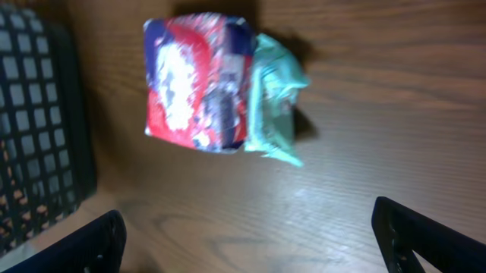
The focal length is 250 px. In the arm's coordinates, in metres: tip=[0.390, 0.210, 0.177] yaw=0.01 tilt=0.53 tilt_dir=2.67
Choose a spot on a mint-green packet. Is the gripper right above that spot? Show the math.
Mint-green packet: pixel (279, 79)
Where the gripper would land: (324, 138)
Gap right in the picture: about -0.034 m
Gap up in the picture: about 0.060 m
Picture right, in the arm's axes = (cos(yaw), sin(yaw)) = (cos(0.01), sin(0.01)) = (1.000, 0.010)
Picture up, in the arm's axes = (-sin(yaw), cos(yaw)) = (-0.010, 1.000)
Move = gap right * picture right + gap up * picture up = -0.034 * (1.000, 0.010) + 0.060 * (-0.010, 1.000) = (-0.035, 0.060) m
New position = tip + move = (0.390, 0.210) + (-0.035, 0.060) = (0.355, 0.270) m
Length of the move = sqrt((-0.035)^2 + 0.060^2) = 0.069 m
Lined up (within 0.02 m)? 0.069 >= 0.02, so no
